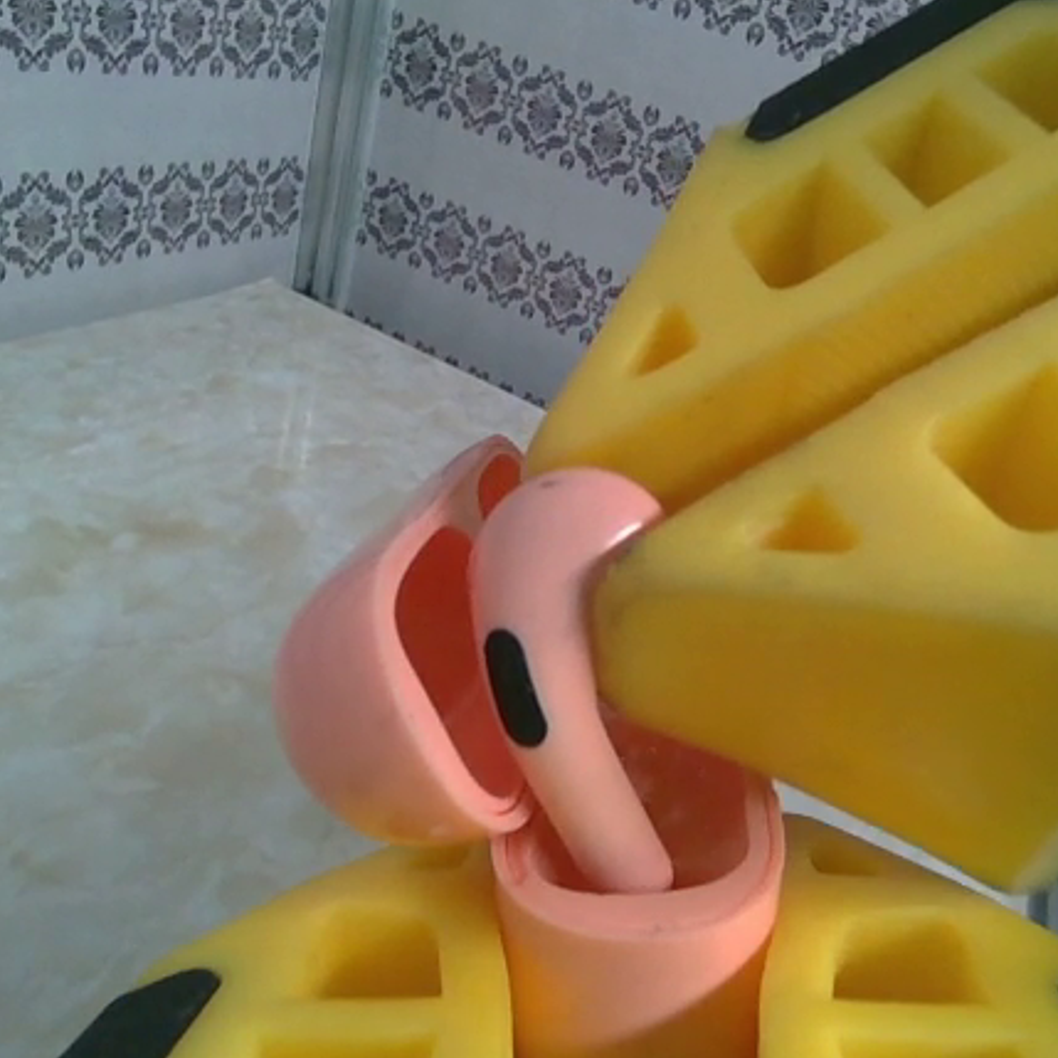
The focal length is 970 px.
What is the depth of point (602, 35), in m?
0.744
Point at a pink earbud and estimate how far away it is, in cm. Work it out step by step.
Position in the image: (553, 635)
Opposite edges: (560, 475), (576, 862)
Span in pixels = sqrt((576 - 560)^2 + (862 - 475)^2) = 387 px
True span: about 2.7 cm
Distance from the camera = focal length * true span / span in pixels = 970 * 2.7 / 387 = 6.8 cm
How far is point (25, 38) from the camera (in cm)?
58.0
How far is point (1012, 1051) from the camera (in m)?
0.056
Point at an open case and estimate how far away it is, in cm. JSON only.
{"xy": [647, 982], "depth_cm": 6.4}
